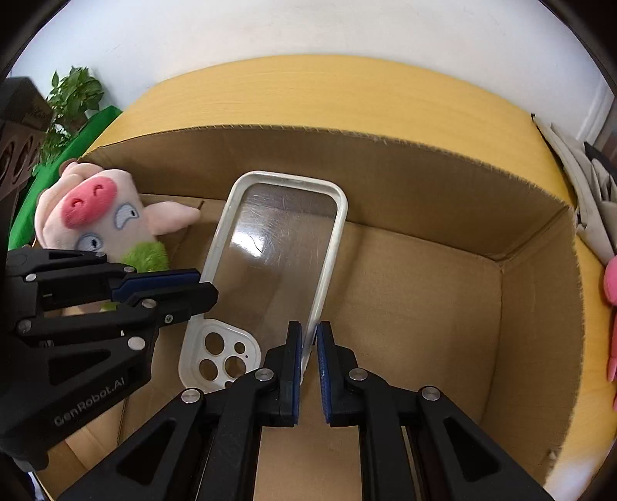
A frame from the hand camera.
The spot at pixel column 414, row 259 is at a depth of 6.1 in.
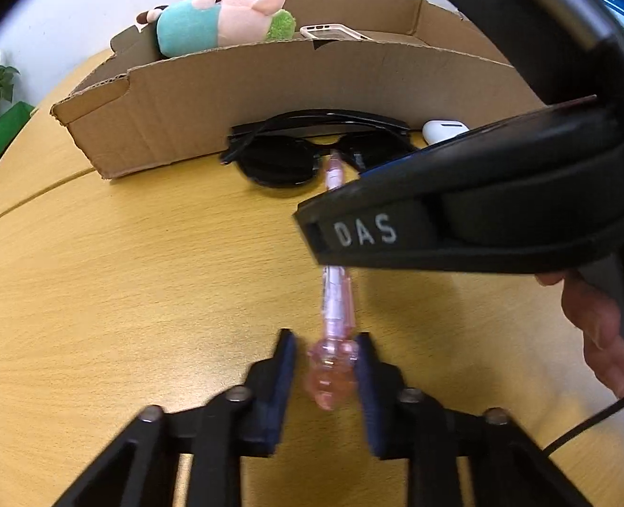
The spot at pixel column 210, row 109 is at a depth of 6.1 in.
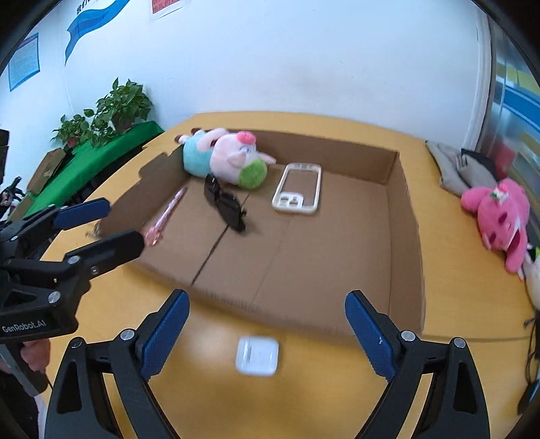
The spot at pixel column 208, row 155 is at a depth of 13.8 in.
